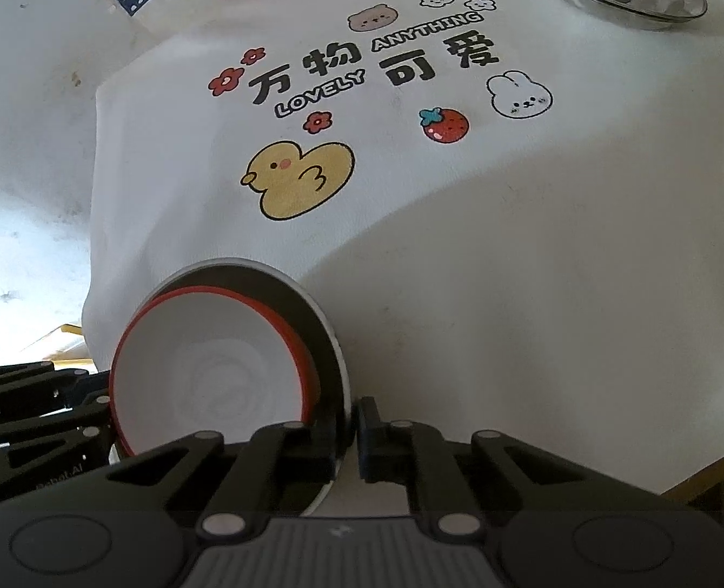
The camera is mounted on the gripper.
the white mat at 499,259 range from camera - 194 mm.
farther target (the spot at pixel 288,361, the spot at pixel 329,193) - The spot at pixel 329,193.
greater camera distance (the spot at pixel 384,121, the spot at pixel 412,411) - The spot at pixel 384,121.
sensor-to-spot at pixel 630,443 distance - 154 mm.
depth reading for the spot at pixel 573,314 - 178 mm.
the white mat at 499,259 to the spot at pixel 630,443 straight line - 117 mm.
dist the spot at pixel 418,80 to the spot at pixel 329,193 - 100 mm.
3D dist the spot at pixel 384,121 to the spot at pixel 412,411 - 169 mm.
